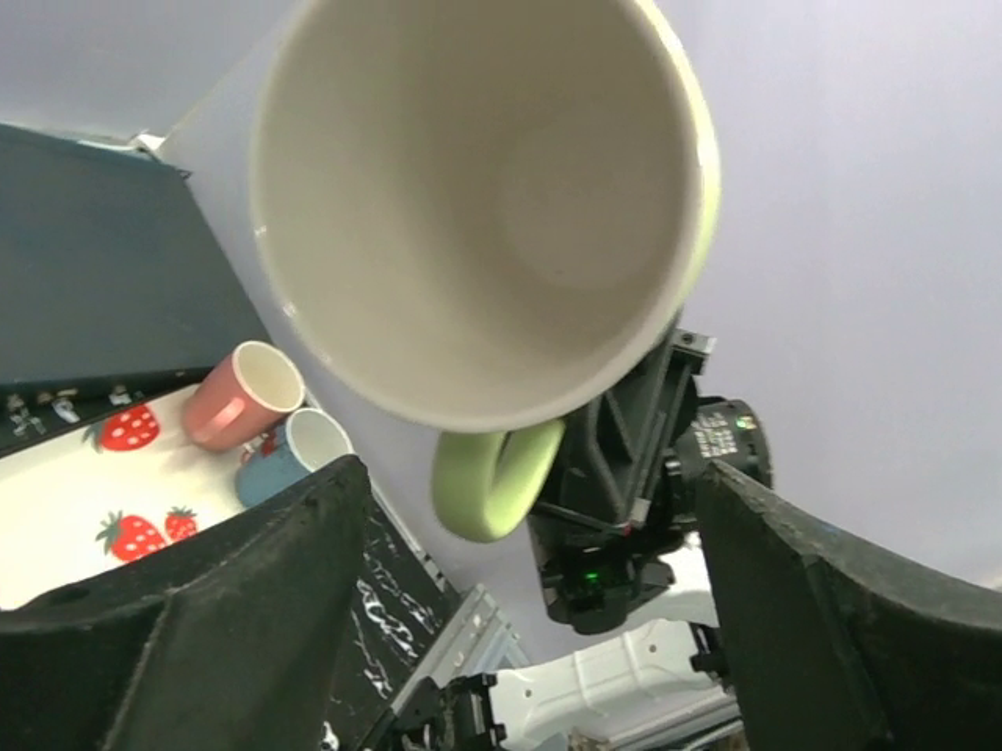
The actual length of the pink mug @ column 251, row 391 is close to 12.2 cm.
A grasp on the pink mug @ column 251, row 391 requires a jaw opening of about 7.6 cm.
In camera coordinates, the blue mug @ column 306, row 445 has a depth of 68.4 cm.
The camera depth at the pink mug @ column 251, row 391 is 67.9 cm.
Of the handle @ column 490, row 477 and the strawberry tray, the one sitting further away is the strawberry tray.
